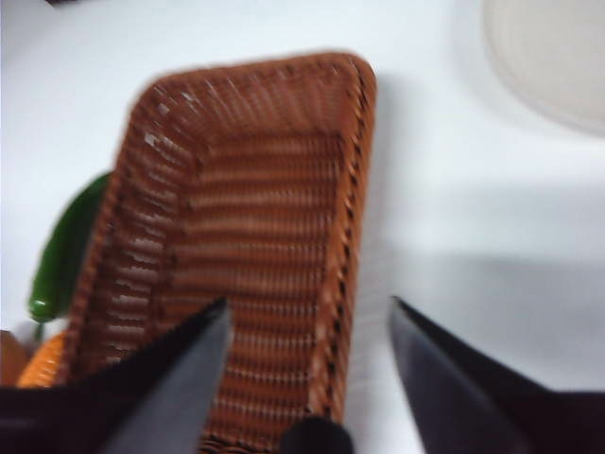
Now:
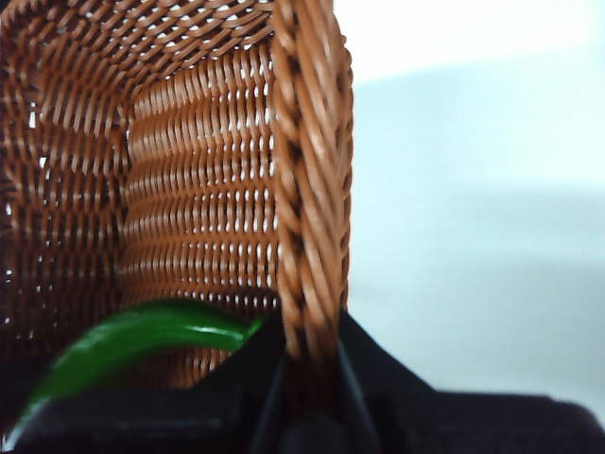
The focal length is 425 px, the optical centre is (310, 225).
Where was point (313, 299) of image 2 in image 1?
moved
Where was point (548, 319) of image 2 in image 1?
[406, 285]
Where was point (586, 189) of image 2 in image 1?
[436, 171]
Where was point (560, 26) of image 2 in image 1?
[416, 29]
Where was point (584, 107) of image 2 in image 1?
[435, 99]
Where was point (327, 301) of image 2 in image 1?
moved
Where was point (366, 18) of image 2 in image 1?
[254, 23]
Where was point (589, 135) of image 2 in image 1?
[438, 124]
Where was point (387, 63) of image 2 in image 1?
hidden
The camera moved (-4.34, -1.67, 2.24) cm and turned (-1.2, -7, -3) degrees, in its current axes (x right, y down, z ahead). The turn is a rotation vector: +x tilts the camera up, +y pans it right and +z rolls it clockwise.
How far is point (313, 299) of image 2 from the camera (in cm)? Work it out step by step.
In image 1: it moved, so can't triangulate
Depth by eye ≈ 9.3 cm
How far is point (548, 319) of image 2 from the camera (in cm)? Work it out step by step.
In image 1: (406, 285)
Lens distortion: small
Corrected for the turn = (406, 285) rotated by (1.2, 7, 3) degrees = (459, 284)
Shift in x = 459 - 548 = -89 px
Pixels from centre = 459 - 310 = 149 px
Depth = (focal length × move right - pixels from centre × move ahead) / shift = (425 × (-4.34) - 149 × 2.24) / (-89) = (-1844.5 - 333.76) / (-89) = -2178.26 / (-89) = 24.5 cm
